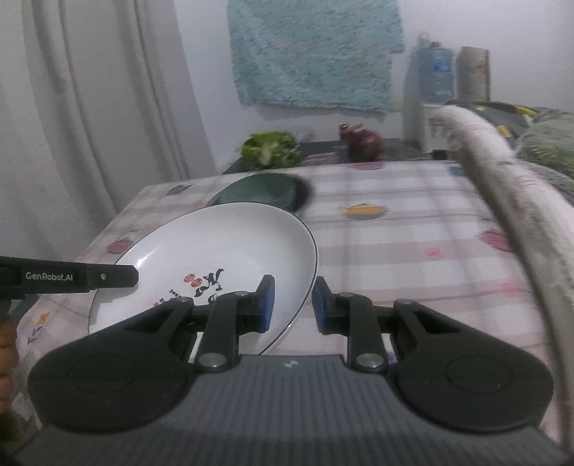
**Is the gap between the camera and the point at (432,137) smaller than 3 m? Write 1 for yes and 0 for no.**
1

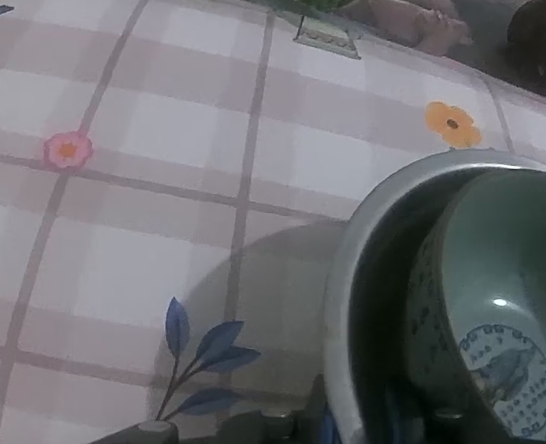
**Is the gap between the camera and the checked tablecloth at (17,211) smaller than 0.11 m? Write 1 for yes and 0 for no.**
0

